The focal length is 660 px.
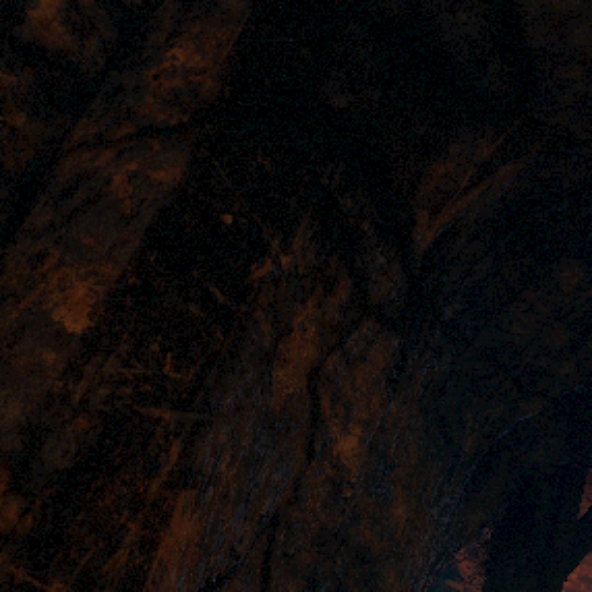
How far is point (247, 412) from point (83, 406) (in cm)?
95

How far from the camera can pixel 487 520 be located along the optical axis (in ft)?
19.6

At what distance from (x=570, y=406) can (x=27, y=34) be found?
5008 millimetres

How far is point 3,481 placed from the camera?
2229mm

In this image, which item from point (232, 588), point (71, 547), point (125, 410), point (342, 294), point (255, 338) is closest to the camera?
point (71, 547)

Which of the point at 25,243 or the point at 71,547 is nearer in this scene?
the point at 71,547

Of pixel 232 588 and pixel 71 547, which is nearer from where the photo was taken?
pixel 71 547

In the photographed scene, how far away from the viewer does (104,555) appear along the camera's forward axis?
2386 millimetres

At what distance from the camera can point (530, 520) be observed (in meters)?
5.93

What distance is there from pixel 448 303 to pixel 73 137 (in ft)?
9.70

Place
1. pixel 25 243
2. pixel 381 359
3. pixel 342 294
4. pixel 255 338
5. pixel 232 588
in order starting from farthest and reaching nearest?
1. pixel 381 359
2. pixel 342 294
3. pixel 232 588
4. pixel 255 338
5. pixel 25 243

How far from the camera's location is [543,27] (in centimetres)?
383

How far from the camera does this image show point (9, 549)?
7.31ft

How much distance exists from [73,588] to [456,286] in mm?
3569

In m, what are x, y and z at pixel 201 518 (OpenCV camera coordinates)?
(-0.43, 0.99, 2.88)

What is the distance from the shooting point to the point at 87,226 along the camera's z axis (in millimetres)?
2846

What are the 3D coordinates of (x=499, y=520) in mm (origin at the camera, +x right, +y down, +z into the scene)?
(1779, 2079, 6547)

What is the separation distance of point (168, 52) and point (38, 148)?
2.92 feet

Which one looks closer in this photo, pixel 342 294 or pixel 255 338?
pixel 255 338

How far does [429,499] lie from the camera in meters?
5.01

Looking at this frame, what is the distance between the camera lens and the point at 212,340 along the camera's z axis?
9.52ft

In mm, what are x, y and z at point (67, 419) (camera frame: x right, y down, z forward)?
(-881, 475, 2398)

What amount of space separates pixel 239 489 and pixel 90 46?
2.56m
